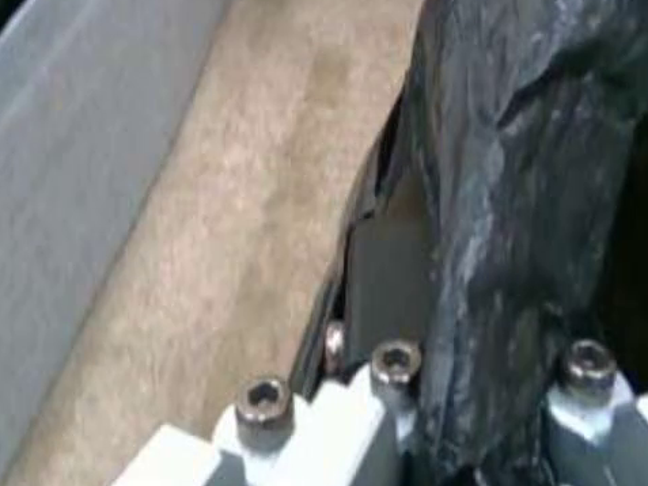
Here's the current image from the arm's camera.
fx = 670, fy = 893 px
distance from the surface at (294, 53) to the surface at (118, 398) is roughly thirty-eight centimetres
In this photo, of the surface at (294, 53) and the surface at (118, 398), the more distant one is the surface at (294, 53).
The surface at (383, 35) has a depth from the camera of eighty centimetres.
